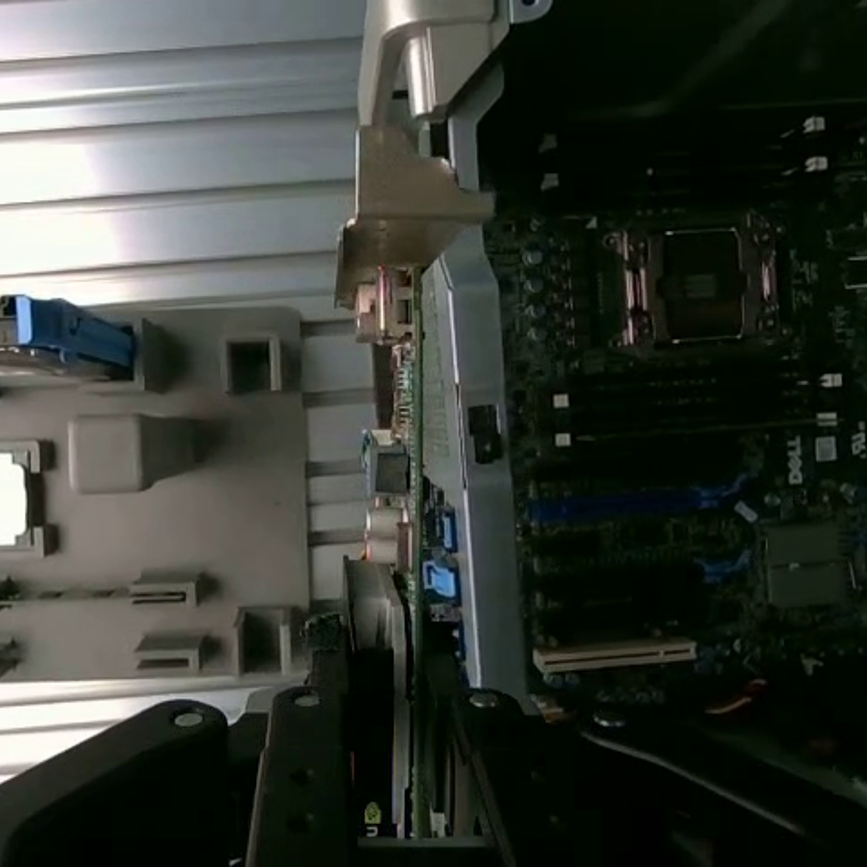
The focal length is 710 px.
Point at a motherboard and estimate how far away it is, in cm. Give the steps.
Position in the image: (710, 275)
Opposite edges: (702, 119), (712, 693)
Span in the image = sqrt((712 - 702)**2 + (693 - 119)**2) = 574 px
Real span ~ 31.5 cm
Depth = focal length * real span / span in the image = 710 * 31.5 / 574 = 39.0 cm
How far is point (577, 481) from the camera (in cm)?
38.9
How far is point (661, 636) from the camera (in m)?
0.390
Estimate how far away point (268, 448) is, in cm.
40.2
